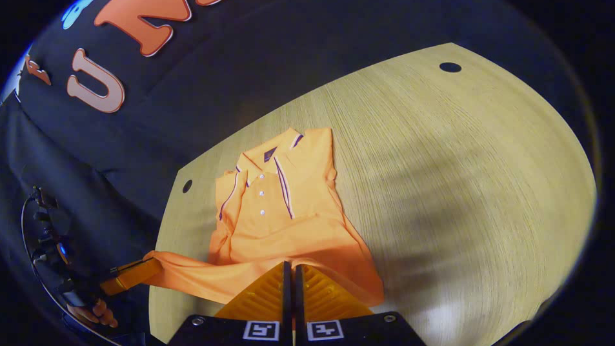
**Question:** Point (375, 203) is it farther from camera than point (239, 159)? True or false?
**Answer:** False

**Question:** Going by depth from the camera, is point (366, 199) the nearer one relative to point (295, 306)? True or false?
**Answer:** False

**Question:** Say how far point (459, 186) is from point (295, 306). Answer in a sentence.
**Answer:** The distance of point (459, 186) from point (295, 306) is about 23.6 centimetres.

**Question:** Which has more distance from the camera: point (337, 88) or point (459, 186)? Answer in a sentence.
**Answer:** Between point (337, 88) and point (459, 186), the one that lies farther from the camera is point (337, 88).

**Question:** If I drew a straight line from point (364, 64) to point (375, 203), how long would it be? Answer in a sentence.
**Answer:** The distance separating point (364, 64) and point (375, 203) is roughly 41.6 centimetres.

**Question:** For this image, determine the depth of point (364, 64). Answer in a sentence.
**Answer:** The camera is separated from point (364, 64) by 45.5 centimetres.

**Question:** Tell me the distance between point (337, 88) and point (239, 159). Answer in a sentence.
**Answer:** Between point (337, 88) and point (239, 159), the distance is 30.8 centimetres.

